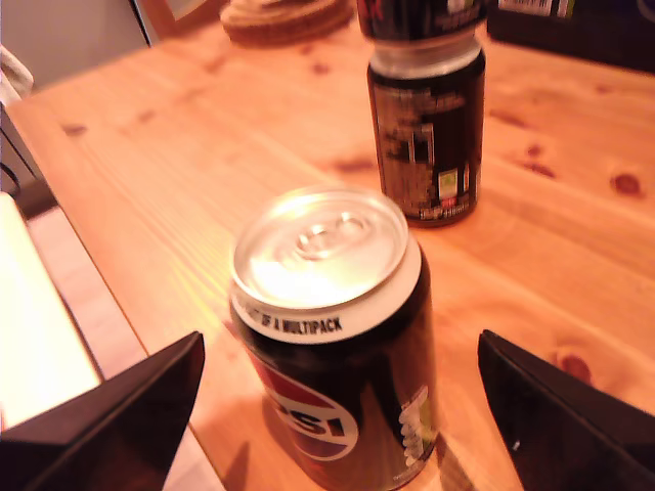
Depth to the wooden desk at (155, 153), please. 17.9 inches
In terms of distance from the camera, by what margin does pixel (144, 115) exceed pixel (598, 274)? 10.9 inches
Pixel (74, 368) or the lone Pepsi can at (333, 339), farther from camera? pixel (74, 368)
